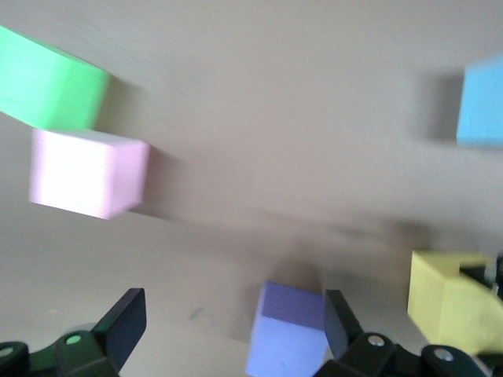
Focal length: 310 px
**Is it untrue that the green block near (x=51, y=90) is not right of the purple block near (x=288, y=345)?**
no

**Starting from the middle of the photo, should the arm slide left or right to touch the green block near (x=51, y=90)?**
left

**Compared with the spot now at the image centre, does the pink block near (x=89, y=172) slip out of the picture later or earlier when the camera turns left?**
later

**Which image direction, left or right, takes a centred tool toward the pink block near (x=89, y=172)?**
left

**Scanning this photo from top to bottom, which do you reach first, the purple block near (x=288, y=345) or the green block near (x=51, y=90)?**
the green block

